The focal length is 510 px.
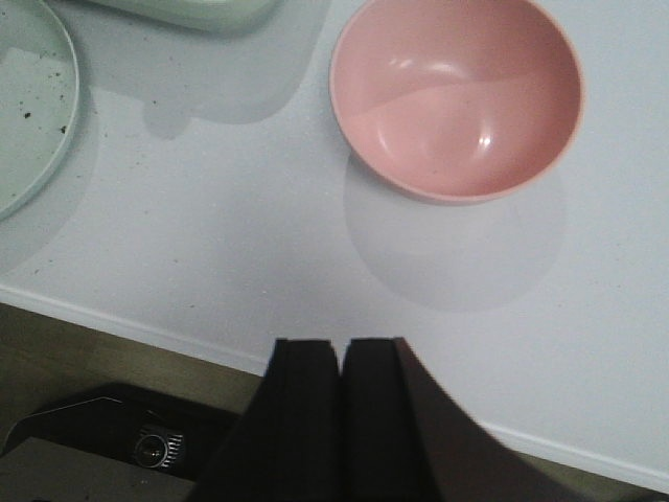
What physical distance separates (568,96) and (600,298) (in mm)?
116

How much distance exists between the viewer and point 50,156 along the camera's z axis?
309 mm

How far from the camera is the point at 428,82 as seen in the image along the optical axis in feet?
1.03

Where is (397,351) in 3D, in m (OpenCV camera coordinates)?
(0.012, 0.022, 0.101)

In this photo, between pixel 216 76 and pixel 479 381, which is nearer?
pixel 479 381

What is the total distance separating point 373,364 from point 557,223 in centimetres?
24.7

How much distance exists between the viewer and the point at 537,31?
0.949 ft

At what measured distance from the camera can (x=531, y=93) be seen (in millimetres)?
300

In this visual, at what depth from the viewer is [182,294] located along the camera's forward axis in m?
0.30

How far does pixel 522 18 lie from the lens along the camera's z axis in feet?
0.96

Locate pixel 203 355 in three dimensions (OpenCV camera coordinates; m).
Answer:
(-0.076, 0.065, 0.289)

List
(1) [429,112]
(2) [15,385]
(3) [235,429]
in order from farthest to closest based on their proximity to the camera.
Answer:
1. (2) [15,385]
2. (1) [429,112]
3. (3) [235,429]

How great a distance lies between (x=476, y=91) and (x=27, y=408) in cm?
118.0

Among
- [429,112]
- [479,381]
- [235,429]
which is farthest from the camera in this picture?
[429,112]

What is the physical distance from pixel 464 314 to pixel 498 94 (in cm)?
13.5

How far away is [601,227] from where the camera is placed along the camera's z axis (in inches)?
12.19

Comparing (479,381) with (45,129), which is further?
(45,129)

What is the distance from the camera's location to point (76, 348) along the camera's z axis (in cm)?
113.5

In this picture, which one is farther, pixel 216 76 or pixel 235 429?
pixel 216 76

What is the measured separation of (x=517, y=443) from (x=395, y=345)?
0.21m

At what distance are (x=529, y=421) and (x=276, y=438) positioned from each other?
243mm

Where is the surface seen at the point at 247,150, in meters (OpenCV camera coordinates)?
(-0.057, -0.057, 0.322)

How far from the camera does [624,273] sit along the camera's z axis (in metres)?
0.30
